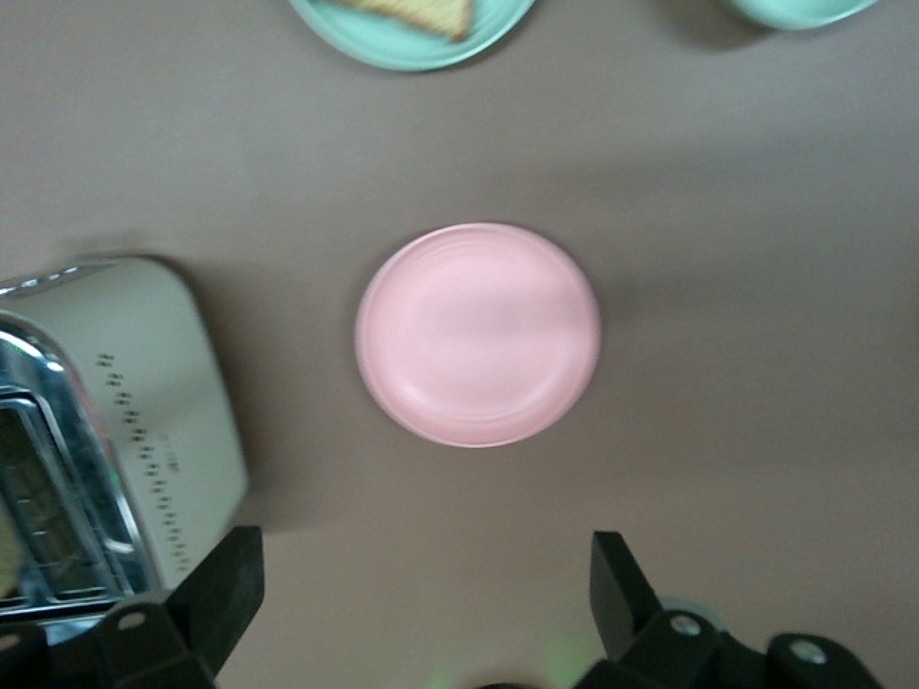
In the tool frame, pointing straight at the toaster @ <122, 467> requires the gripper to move down.
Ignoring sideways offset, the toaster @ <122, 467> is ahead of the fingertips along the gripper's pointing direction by 6.8 inches.
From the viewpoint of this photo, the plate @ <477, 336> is 19.1 inches away.
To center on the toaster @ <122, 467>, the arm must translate left.
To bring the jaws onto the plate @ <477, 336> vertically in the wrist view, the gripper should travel 1.8 inches up.
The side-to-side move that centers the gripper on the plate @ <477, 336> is 0.8 inches to the right.
